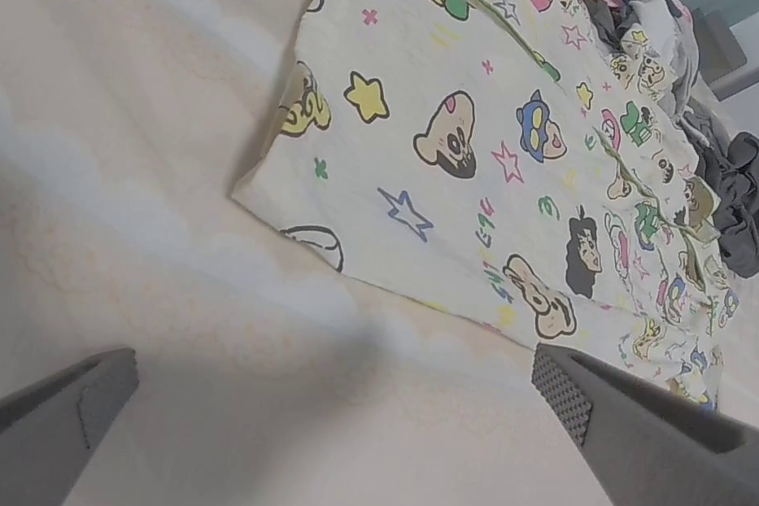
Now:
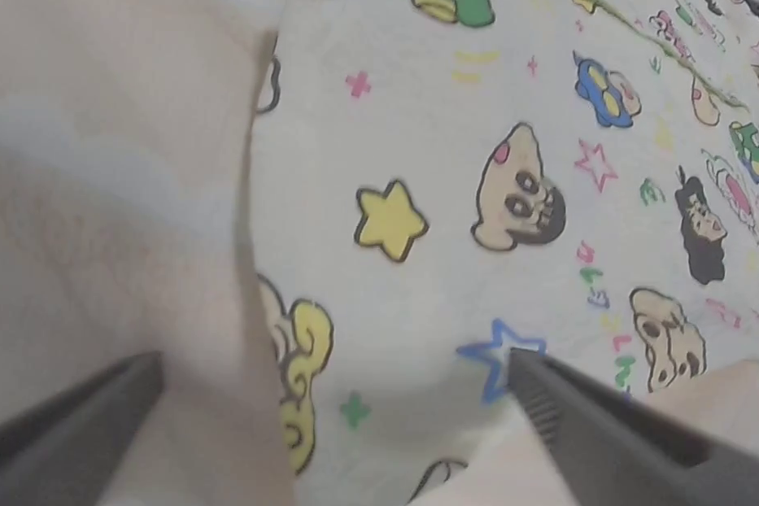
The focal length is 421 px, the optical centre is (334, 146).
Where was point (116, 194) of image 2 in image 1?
[126, 236]
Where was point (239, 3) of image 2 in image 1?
[255, 74]
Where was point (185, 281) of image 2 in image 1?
[175, 325]
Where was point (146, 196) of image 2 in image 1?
[151, 243]
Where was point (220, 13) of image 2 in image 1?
[237, 81]
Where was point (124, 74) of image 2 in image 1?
[145, 123]
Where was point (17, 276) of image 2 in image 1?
[24, 297]
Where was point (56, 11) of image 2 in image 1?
[90, 43]
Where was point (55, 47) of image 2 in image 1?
[85, 80]
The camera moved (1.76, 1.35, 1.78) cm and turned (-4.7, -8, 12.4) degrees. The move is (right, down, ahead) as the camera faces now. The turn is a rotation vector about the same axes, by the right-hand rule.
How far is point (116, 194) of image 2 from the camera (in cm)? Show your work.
In image 1: (126, 236)
Lens distortion: too large to triangulate
Depth by eye ≈ 9.4 cm
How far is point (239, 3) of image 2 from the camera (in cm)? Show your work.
In image 1: (255, 74)
Lens distortion: small
Corrected for the turn = (255, 74) rotated by (4.7, 8, -12.4) degrees = (296, 52)
Parallax in x = 296 − 239 = 57 px
Pixels from centre = 296 − 334 = -38 px
Depth = (focal length × move right − pixels from centre × move ahead) ÷ parallax = (421 × 1.76 − (-38) × 1.78) ÷ 57 = (740.96 − (-67.64)) ÷ 57 = 808.6 ÷ 57 = 14.2 cm
